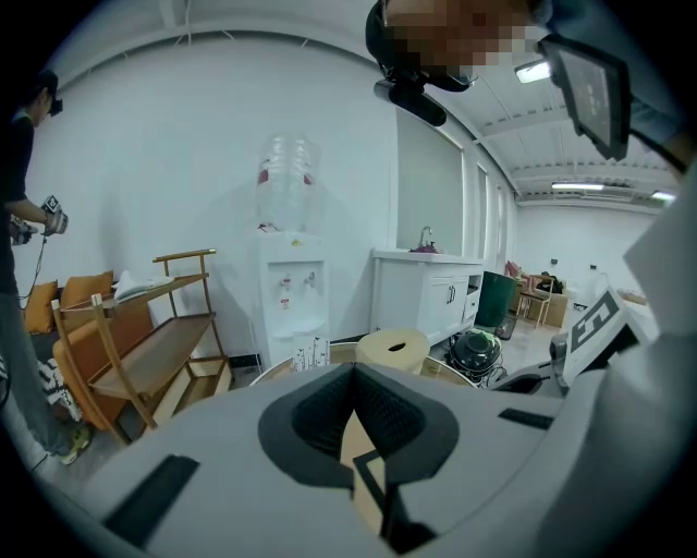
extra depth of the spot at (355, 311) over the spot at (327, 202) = 0.227 m
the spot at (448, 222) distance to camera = 1.739 m
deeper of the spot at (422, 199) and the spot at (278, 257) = The spot at (422, 199)
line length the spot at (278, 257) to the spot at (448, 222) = 1.943 m
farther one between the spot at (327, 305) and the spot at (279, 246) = The spot at (327, 305)
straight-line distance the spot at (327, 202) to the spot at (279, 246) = 0.602 m
